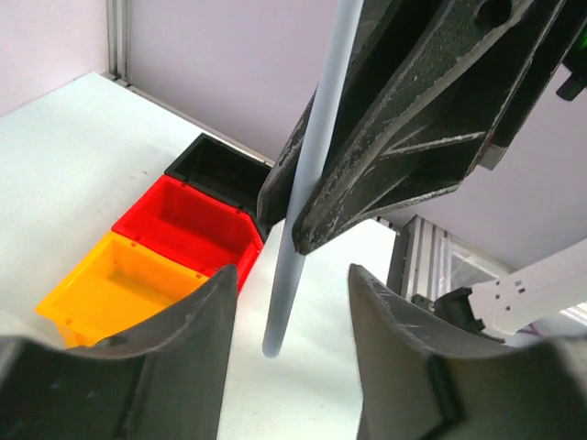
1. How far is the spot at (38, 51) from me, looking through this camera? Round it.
59 centimeters or so.
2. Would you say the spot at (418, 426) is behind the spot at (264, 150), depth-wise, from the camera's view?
No
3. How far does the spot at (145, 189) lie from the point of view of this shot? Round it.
The depth is 59 centimeters.
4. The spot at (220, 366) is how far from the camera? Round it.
About 12 centimeters from the camera.
